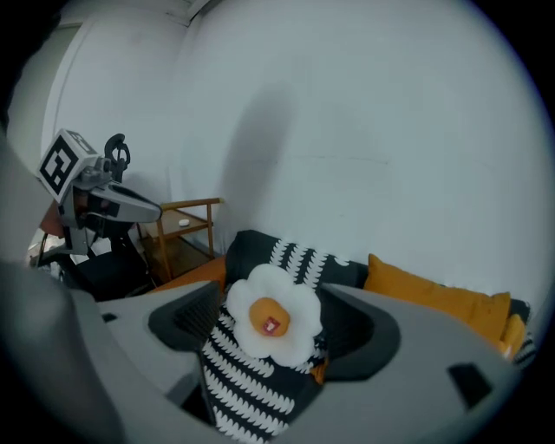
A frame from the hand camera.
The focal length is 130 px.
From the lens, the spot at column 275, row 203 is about 48.8 cm away.
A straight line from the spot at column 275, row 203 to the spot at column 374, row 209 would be 32.4 cm long.
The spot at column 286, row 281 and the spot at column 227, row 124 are 70.1 cm apart.
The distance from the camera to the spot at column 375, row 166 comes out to 28.6 cm.
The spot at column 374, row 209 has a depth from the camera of 31.3 cm.
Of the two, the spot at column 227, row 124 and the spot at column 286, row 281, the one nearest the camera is the spot at column 286, row 281.
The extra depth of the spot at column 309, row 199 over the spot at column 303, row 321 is 9.7 cm.
